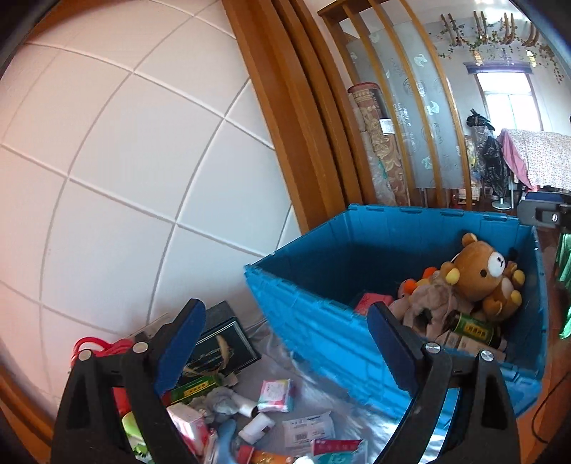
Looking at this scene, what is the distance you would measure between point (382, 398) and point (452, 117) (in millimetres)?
1409

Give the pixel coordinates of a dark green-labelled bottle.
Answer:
[471,327]

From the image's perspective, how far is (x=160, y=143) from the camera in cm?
57.2

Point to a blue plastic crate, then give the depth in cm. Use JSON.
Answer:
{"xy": [321, 321], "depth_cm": 28.9}

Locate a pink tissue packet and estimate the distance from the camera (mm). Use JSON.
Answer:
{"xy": [277, 394], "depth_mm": 410}

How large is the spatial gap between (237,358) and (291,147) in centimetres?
72.1

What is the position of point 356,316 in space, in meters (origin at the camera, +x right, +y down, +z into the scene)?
(0.086, 0.089, 0.241)

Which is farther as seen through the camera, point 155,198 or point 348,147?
point 348,147

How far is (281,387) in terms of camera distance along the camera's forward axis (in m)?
0.429

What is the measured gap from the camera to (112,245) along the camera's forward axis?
516 millimetres

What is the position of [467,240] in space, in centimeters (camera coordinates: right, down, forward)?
(36.8, -0.2, 32.9)

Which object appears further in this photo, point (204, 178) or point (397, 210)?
point (204, 178)

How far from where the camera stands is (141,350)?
0.064 meters

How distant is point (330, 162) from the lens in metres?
0.825

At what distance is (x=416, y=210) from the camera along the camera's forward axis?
476 millimetres

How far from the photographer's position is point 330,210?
876 mm

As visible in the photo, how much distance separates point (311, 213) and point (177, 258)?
51.4 cm

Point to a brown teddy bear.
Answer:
(478, 275)

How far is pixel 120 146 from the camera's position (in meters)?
0.490

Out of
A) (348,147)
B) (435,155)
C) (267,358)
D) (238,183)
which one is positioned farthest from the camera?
(435,155)

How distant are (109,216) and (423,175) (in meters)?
1.645

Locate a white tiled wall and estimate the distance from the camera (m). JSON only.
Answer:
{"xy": [125, 161], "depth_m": 0.511}

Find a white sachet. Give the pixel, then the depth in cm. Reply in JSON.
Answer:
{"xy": [309, 428], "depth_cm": 32.9}
